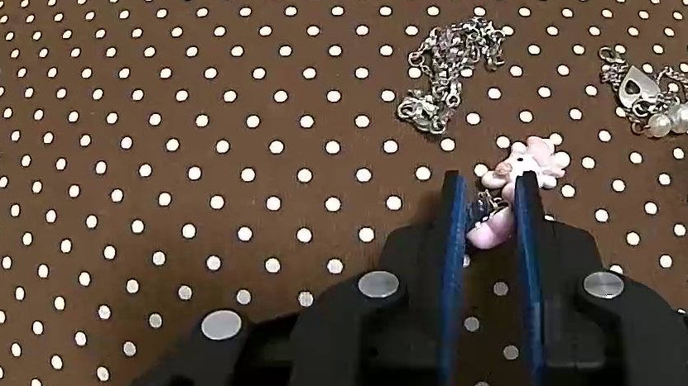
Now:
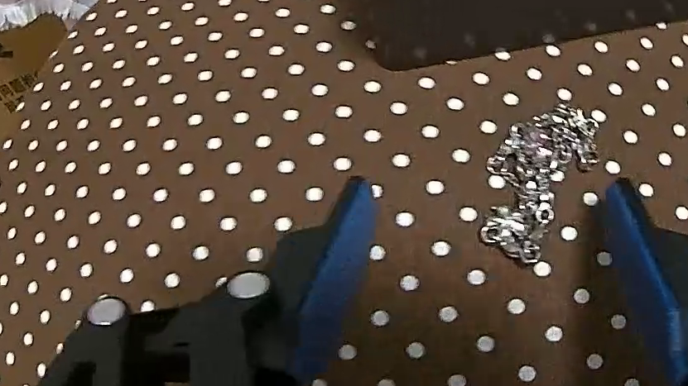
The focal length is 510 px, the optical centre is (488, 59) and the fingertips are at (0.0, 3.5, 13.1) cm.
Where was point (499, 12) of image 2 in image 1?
out of view
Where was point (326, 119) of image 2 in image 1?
[275, 17]
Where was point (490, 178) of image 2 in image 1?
[409, 69]
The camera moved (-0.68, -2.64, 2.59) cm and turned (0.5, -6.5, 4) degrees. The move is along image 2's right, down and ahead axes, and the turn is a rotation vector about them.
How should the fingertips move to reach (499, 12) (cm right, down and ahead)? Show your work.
Match in image 1: out of view, so can't triangulate
Depth by eye: about 14.8 cm
Right of the camera = (x - centre x) * depth / focal length = (499 - 488) * 14.8 / 510 = 0.3 cm
Down from the camera = (y - centre y) * depth / focal length = (12 - 59) * 14.8 / 510 = -1.4 cm
From the fingertips = (right, down, depth) - fingertips = (0.3, -1.4, 14.8) - (0.0, 3.5, 13.1) = (0.3, -4.9, 1.7) cm
Would the fingertips close on that exact spot? no
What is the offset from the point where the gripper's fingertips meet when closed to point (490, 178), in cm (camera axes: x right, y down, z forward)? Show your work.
Match in image 1: (409, 69)
Lens distortion: small
Corrected for the turn = (409, 69) rotated by (-0.5, 6.5, -4) degrees = (468, 77)
Disparity in y = 77 - 178 = -101 px
Pixels from centre = 77 - 59 = 18 px
Depth = (focal length * move down - pixels from centre * move ahead) / disparity = (510 * (-2.64) - 18 * 2.59) / (-101) = (-1346.4 - 46.62) / (-101) = -1393.02 / (-101) = 13.8 cm
Right of the camera = (x - centre x) * depth / focal length = (490 - 488) * 13.8 / 510 = 0.1 cm
Down from the camera = (y - centre y) * depth / focal length = (178 - 59) * 13.8 / 510 = 3.2 cm
From the fingertips = (right, down, depth) - fingertips = (0.1, 3.2, 13.8) - (0.0, 3.5, 13.1) = (0.1, -0.3, 0.7) cm
Would the fingertips close on that exact spot? maybe
